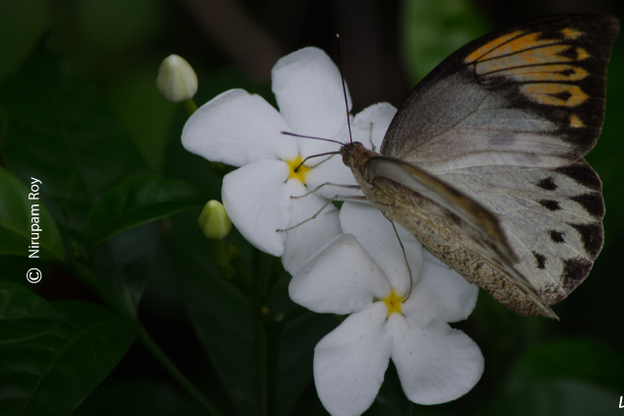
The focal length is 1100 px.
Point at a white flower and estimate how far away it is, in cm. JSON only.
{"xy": [282, 153], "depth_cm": 19.5}
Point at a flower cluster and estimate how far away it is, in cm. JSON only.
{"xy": [336, 237], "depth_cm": 18.3}
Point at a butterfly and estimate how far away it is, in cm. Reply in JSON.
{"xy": [502, 158], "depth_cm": 20.0}
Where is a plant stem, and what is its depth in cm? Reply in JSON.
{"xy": [192, 388], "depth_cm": 19.3}
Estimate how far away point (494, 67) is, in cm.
19.7
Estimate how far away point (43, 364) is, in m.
0.171
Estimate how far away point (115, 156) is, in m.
0.209
